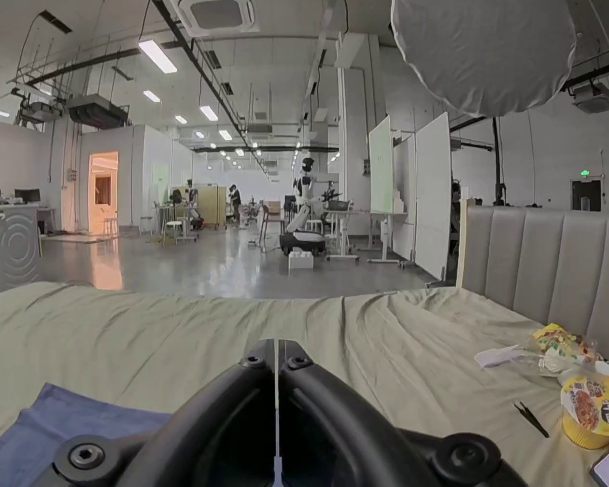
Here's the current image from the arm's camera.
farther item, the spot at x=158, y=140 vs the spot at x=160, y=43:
spot at x=158, y=140
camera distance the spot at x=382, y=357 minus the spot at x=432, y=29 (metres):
-0.2
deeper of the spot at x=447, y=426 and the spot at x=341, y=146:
spot at x=341, y=146
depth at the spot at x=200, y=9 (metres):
2.3
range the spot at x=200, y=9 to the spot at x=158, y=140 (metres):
5.1
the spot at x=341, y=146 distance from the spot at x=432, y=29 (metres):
5.5
